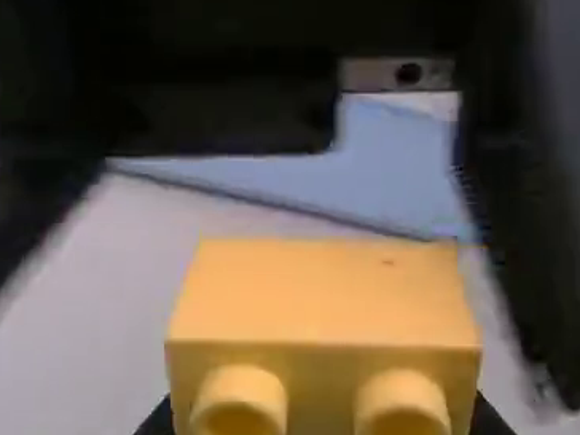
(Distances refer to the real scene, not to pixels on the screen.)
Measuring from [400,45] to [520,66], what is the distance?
53 mm

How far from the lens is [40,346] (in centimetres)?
40.6

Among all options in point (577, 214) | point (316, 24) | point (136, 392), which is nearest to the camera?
point (577, 214)

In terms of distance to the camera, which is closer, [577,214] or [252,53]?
[577,214]

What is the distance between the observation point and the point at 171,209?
551 millimetres

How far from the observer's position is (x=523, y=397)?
437 mm

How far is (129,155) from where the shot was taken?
139 millimetres

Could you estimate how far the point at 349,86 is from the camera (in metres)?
0.136

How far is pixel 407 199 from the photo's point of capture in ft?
2.035

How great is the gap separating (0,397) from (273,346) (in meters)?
0.354

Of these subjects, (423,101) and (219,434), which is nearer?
(219,434)

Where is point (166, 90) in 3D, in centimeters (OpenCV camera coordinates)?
(-2.5, -2.7, 12.9)

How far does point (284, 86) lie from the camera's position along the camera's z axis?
12.8 cm

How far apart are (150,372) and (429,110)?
1.839ft

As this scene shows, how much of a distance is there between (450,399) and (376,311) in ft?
0.041

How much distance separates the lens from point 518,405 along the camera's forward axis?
429mm

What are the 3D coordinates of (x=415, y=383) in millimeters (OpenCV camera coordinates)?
(14, 18, 69)

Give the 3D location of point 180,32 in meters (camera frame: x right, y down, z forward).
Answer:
(-0.021, -0.036, 0.121)

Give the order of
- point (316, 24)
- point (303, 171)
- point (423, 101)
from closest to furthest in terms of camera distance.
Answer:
1. point (316, 24)
2. point (303, 171)
3. point (423, 101)

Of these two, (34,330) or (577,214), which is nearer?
(577,214)

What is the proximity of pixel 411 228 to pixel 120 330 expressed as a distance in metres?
0.281

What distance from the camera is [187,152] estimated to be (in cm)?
13.8
